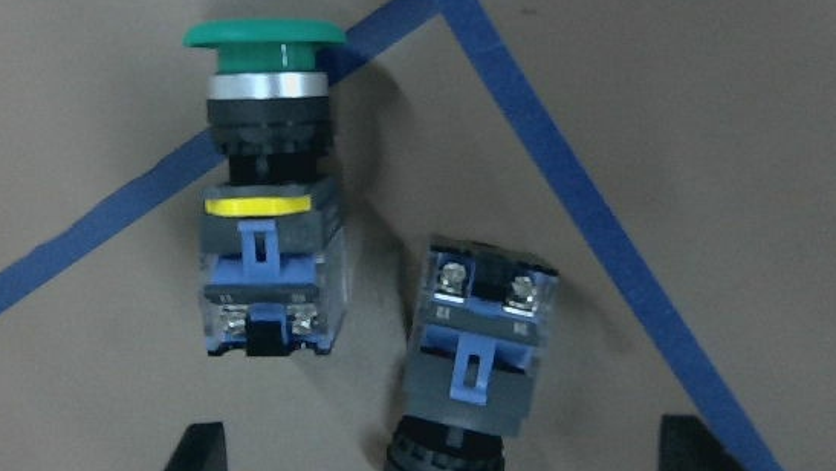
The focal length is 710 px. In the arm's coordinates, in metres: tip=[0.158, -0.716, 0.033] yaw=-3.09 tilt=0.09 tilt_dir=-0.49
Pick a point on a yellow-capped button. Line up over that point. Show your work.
Yellow-capped button: at (465, 410)
Where the gripper would land: (436, 428)
Error right in the image ~ 0.007 m
Error up in the image ~ 0.007 m
Image right, in the arm's axes = (cos(yaw), sin(yaw)) = (cos(-3.09), sin(-3.09)) = (-0.999, -0.052)
Image up, in the arm's axes = (-sin(yaw), cos(yaw)) = (0.052, -0.999)
Move = error right * image right + error up * image up = 0.007 * (-0.999, -0.052) + 0.007 * (0.052, -0.999) = (-0.007, -0.007) m
New position = tip + move = (0.158, -0.716) + (-0.007, -0.007) = (0.151, -0.723) m
Length of the move = sqrt((-0.007)**2 + (-0.007)**2) = 0.010 m
Lined up before moving (within 0.02 m)? 0.010 < 0.02, so yes
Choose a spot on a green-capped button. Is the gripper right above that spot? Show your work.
Green-capped button: at (268, 208)
Where the gripper would land: (436, 428)
Error right in the image ~ -0.036 m
Error up in the image ~ 0.052 m
Image right, in the arm's axes = (cos(yaw), sin(yaw)) = (cos(-3.09), sin(-3.09)) = (-0.999, -0.052)
Image up, in the arm's axes = (-sin(yaw), cos(yaw)) = (0.052, -0.999)
Move = error right * image right + error up * image up = -0.036 * (-0.999, -0.052) + 0.052 * (0.052, -0.999) = (0.039, -0.050) m
New position = tip + move = (0.158, -0.716) + (0.039, -0.050) = (0.197, -0.766) m
Length of the move = sqrt(0.039**2 + (-0.050)**2) = 0.063 m
Lined up (within 0.02 m)? 0.063 >= 0.02, so no
